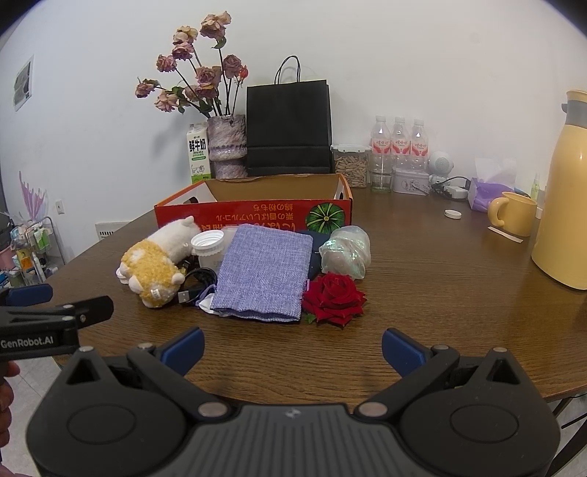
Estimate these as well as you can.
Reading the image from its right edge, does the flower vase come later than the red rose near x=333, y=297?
Yes

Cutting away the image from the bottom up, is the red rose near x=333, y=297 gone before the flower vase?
Yes

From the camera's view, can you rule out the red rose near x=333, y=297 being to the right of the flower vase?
No

